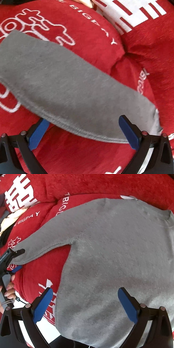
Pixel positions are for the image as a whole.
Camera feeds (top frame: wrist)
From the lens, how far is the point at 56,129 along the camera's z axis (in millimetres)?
92

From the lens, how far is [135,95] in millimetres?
182

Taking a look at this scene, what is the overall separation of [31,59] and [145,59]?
324 millimetres

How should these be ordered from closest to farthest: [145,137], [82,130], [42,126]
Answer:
[145,137] < [42,126] < [82,130]

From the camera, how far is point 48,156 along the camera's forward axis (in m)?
0.070

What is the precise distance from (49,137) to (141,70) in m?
0.341

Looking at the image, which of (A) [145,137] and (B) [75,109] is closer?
(A) [145,137]

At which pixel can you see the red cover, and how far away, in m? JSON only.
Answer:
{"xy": [83, 158], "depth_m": 0.087}

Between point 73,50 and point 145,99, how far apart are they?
240 millimetres

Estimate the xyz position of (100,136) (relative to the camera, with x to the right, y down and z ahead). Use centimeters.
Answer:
(2.2, 7.5, 10.8)

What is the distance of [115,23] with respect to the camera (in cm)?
21.8

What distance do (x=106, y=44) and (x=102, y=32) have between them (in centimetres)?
4.2

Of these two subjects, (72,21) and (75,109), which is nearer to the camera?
(75,109)

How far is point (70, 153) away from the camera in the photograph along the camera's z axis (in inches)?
3.32

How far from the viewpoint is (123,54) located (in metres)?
0.256

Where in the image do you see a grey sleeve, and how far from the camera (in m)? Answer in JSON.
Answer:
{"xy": [62, 83], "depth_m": 0.102}

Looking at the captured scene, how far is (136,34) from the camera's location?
0.633 feet

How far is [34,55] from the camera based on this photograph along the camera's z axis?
8.5cm

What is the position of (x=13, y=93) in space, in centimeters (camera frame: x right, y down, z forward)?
(-8.5, 0.7, 6.7)
